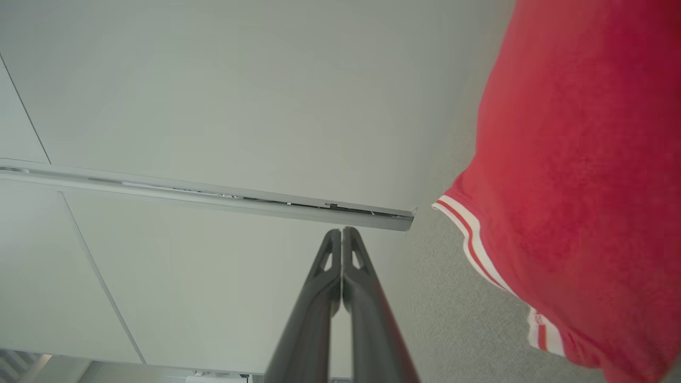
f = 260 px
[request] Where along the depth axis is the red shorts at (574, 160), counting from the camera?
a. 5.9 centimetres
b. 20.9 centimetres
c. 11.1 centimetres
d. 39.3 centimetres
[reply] c
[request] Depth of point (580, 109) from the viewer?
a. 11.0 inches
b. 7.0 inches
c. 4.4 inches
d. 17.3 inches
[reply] c
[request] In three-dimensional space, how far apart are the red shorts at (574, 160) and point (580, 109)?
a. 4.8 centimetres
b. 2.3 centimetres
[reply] b
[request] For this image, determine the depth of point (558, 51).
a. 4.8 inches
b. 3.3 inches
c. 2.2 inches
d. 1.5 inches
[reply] a
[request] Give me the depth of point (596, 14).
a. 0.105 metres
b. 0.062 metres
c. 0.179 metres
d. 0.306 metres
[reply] a
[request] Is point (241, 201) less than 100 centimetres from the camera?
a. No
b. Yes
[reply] b
